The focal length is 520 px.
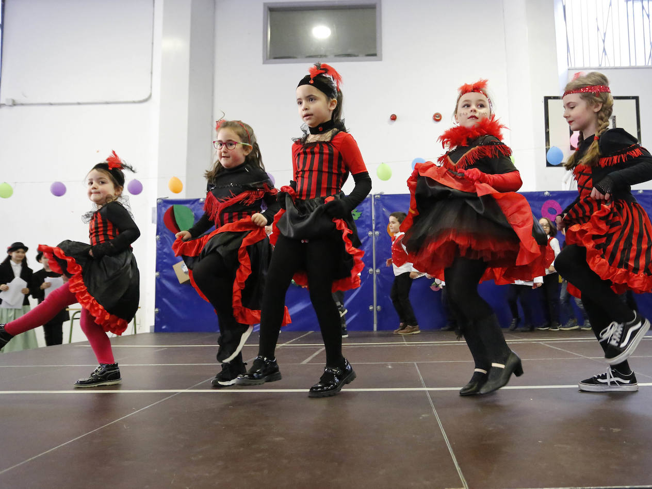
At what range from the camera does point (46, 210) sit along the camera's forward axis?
27.8 ft

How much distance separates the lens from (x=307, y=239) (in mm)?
2179

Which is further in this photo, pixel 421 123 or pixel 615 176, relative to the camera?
pixel 421 123

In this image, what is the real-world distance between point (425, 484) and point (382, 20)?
8620 mm

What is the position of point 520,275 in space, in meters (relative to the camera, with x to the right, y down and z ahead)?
(0.80, 0.13, 2.16)

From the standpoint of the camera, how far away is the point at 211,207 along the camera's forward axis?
2.68 m

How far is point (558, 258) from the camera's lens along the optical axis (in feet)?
7.13

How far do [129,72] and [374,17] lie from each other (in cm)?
410

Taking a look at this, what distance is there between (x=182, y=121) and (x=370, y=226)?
3416mm

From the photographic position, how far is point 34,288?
6.15 metres

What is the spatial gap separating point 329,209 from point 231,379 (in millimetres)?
971

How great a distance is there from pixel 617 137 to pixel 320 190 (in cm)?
122

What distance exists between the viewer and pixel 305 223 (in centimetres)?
213

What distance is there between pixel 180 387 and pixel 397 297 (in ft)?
12.9

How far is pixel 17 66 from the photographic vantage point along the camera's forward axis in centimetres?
867

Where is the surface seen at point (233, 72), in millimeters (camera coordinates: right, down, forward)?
(-1519, -2827, 8627)

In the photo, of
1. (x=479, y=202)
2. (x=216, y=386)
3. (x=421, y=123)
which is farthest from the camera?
(x=421, y=123)

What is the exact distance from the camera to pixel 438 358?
332cm

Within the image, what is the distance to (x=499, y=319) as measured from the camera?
6.43m

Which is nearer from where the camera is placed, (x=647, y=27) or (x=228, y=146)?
(x=228, y=146)

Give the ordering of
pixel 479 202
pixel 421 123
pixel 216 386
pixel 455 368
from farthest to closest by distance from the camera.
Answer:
pixel 421 123 > pixel 455 368 > pixel 216 386 > pixel 479 202

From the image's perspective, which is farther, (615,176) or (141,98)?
(141,98)

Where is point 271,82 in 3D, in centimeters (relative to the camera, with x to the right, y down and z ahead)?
(-89, -263, 852)
